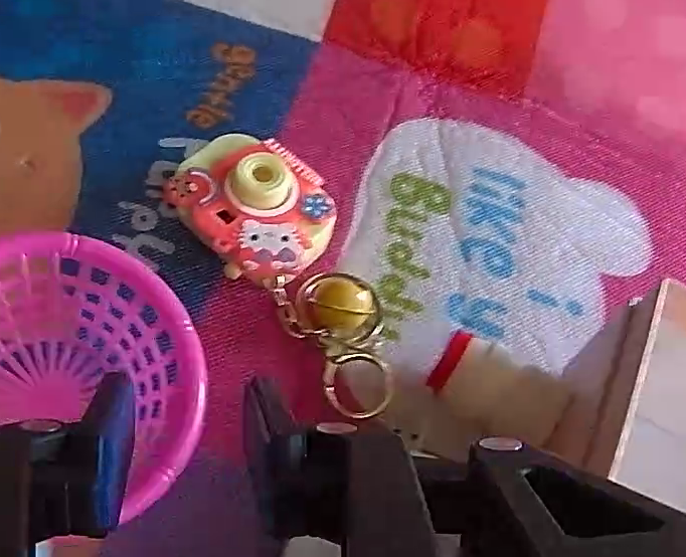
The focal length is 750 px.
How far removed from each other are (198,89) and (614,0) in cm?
20.8

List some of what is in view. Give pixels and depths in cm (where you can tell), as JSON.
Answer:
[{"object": "play mat", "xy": [640, 57], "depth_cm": 34.0}, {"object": "pink basket", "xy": [48, 339]}, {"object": "gold bell", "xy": [343, 304], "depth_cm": 24.2}]

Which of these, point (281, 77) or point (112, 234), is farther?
point (281, 77)

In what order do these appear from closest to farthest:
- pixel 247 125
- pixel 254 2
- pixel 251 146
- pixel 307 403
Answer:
pixel 307 403, pixel 251 146, pixel 247 125, pixel 254 2

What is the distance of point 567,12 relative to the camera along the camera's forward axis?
0.34 metres

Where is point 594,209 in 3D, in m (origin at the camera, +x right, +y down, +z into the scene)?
(0.109, -0.027, 0.308)

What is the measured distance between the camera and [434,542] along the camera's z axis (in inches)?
2.90

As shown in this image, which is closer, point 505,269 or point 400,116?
point 505,269

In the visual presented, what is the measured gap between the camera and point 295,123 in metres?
0.30

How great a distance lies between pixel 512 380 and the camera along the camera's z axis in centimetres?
23.0

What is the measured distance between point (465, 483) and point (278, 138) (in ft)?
0.73

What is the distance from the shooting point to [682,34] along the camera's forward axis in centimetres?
33.8

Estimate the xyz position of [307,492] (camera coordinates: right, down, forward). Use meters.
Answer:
(-0.004, 0.029, 0.100)

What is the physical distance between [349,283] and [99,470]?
0.16 metres

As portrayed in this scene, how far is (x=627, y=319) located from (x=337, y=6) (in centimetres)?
19.7

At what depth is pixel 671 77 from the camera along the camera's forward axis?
34.1 centimetres

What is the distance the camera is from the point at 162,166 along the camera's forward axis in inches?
10.92

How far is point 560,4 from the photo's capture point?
13.20 inches
